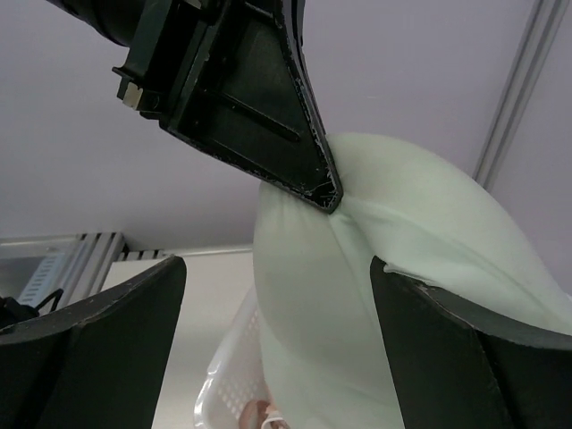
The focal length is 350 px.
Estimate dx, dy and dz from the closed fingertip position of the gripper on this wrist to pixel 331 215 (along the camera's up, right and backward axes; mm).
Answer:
(21, 25, -14)

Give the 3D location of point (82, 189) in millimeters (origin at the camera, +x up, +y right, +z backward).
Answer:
(53, -376, -642)

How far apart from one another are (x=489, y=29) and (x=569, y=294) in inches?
16.04

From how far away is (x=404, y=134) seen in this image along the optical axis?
61.6cm

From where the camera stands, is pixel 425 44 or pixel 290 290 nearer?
pixel 290 290

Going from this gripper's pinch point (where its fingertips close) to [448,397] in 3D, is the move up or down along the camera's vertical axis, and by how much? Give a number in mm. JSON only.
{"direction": "down", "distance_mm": 22}

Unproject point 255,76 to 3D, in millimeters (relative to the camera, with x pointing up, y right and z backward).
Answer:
(60, -13, -149)

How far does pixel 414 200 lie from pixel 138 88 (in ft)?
0.373

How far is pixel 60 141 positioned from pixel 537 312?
67.5 cm

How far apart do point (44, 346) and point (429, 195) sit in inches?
4.87

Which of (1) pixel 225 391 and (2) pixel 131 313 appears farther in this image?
(1) pixel 225 391

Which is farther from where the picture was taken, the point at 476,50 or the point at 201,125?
the point at 476,50

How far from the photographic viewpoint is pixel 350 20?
49.5 cm

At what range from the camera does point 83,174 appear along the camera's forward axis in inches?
24.55

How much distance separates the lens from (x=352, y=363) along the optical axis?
179 mm

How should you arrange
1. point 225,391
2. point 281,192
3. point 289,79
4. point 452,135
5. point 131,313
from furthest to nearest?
point 452,135
point 225,391
point 281,192
point 289,79
point 131,313

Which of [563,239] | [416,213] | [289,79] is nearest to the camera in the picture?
[416,213]

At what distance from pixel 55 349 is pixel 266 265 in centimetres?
11.9

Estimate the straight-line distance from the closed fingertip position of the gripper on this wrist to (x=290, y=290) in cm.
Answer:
3.4

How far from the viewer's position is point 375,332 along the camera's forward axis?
16.8cm

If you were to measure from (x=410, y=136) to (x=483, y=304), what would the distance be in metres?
0.559

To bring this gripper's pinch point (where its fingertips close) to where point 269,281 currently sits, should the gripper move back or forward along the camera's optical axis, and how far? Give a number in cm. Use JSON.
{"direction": "forward", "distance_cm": 3.3}

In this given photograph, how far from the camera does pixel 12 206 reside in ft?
2.150

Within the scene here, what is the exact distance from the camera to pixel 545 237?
21.52 inches

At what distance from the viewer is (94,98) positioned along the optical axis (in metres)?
0.539

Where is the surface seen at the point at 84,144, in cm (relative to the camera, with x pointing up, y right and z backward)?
(12.4, -34.0, -58.7)

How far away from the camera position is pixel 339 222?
0.161 m
